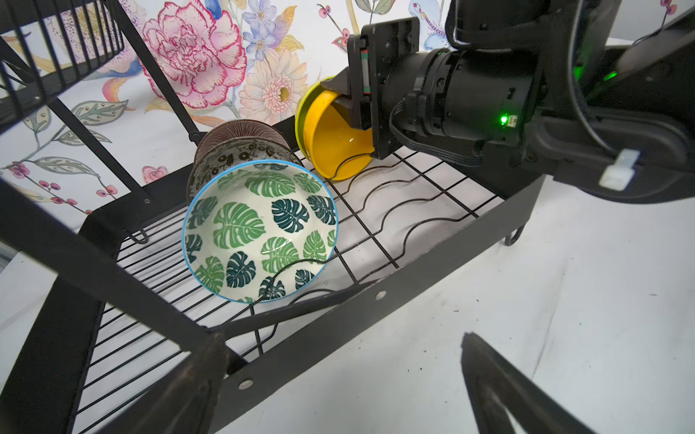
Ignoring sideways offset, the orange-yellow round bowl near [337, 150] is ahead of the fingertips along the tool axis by 0.25 metres.
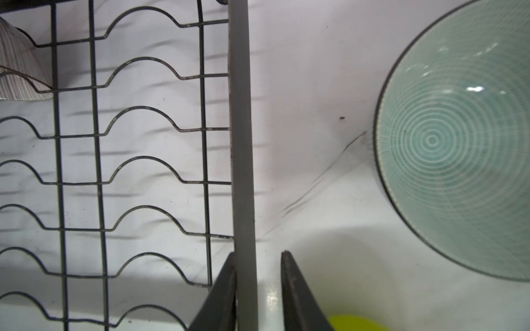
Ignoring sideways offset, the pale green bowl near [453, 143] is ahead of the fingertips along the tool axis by 0.05 metres.
